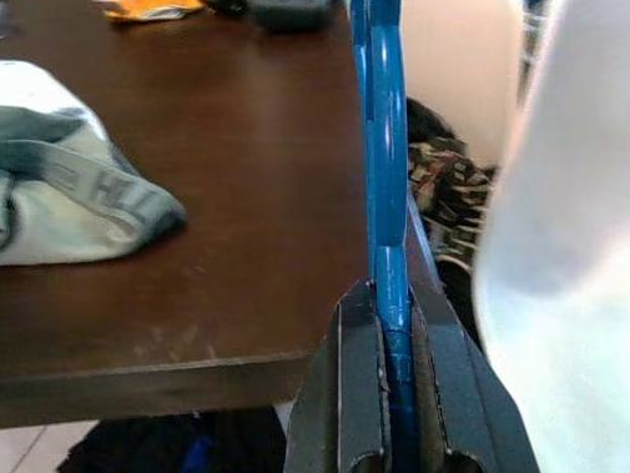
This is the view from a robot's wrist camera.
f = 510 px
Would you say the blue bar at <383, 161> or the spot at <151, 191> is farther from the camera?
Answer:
I'd go with the spot at <151, 191>.
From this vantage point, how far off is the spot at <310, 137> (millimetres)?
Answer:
427 millimetres from the camera.
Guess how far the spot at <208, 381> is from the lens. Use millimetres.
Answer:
That's 277 millimetres.
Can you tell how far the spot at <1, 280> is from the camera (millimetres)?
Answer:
Approximately 316 millimetres.
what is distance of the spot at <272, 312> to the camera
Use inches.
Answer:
The depth is 11.4 inches.
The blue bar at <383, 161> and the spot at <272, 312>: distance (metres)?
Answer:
My estimate is 0.206 metres.
